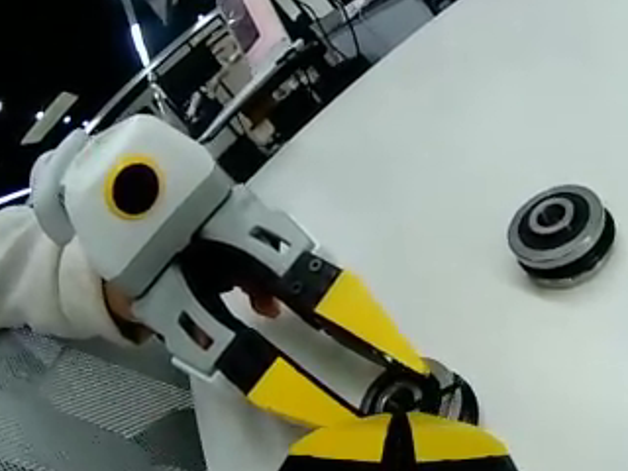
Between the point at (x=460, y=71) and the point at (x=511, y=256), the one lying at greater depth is the point at (x=460, y=71).
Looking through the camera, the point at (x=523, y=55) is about 0.316 metres away.
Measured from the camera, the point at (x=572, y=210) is 0.135 metres away.
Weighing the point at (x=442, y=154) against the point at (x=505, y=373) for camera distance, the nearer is the point at (x=505, y=373).
